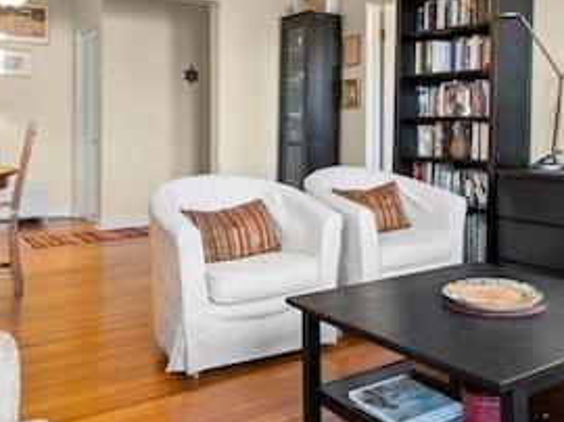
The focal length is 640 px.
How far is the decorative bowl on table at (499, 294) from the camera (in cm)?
200.4
